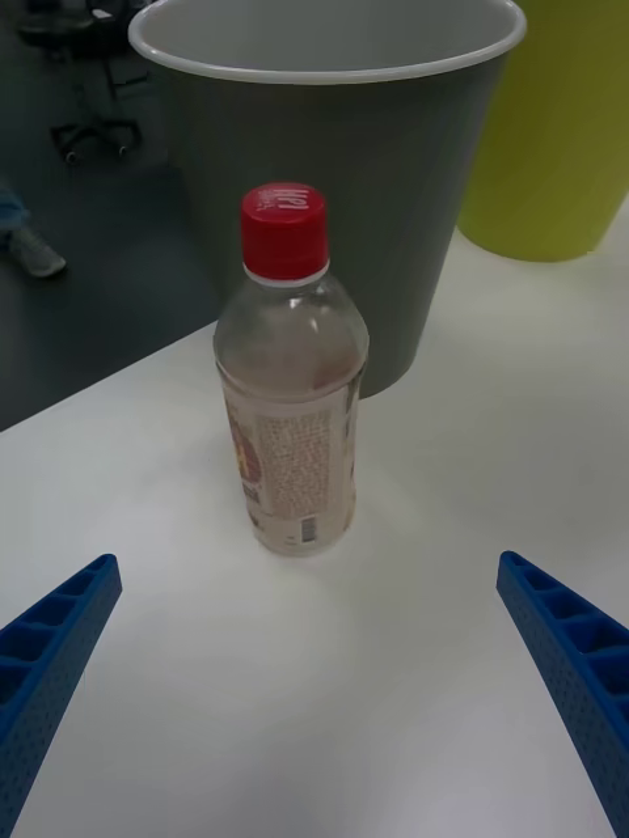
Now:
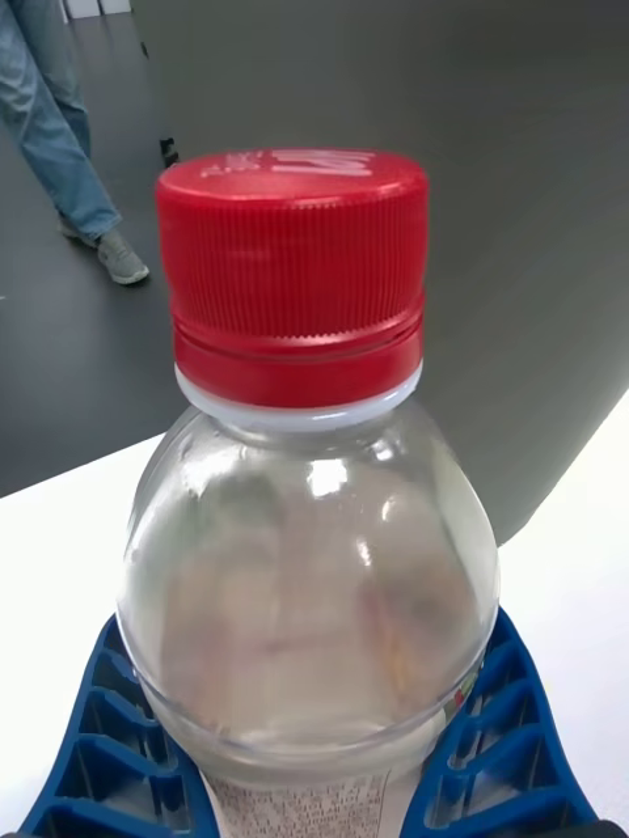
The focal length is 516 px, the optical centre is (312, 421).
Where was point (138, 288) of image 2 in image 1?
[56, 279]
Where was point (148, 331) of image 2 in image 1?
[76, 320]
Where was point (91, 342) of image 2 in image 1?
[19, 337]
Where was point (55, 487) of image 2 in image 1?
[82, 396]
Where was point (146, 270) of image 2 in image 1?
[62, 261]
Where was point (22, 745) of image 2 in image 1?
[111, 531]
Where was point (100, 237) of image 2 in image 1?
[10, 233]
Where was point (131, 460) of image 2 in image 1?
[133, 373]
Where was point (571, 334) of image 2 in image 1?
[390, 227]
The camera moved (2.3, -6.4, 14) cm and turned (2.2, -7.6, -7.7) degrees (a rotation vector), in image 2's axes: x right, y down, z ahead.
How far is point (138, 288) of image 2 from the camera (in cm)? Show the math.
Match in image 1: (56, 279)
Lens distortion: small
Corrected for the turn = (56, 279) rotated by (-2.2, 7.6, 7.7) degrees = (157, 280)
Parallax in x = 157 - 138 = 19 px
Pixels from centre = 157 - 312 = -155 px
Depth = (focal length * move right - pixels from centre * move ahead) / parallax = (516 * 2.3 - (-155) * 14) / 19 = (1186.8 - (-2170)) / 19 = 3356.8 / 19 = 176.7 cm
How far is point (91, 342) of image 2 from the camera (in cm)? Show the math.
Match in image 1: (19, 337)
Lens distortion: small
Corrected for the turn = (19, 337) rotated by (-2.2, 7.6, 7.7) degrees = (116, 330)
Parallax in x = 116 - 91 = 25 px
Pixels from centre = 116 - 312 = -196 px
Depth = (focal length * move right - pixels from centre * move ahead) / parallax = (516 * 2.3 - (-196) * 14) / 25 = (1186.8 - (-2744)) / 25 = 3930.8 / 25 = 157.2 cm
